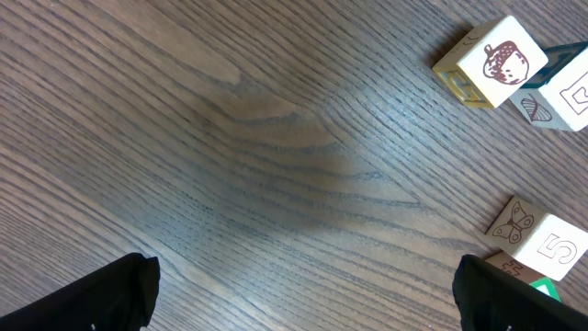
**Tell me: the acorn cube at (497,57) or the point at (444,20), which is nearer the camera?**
acorn cube at (497,57)

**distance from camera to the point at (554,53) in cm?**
15.2

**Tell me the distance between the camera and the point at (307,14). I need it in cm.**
16.4

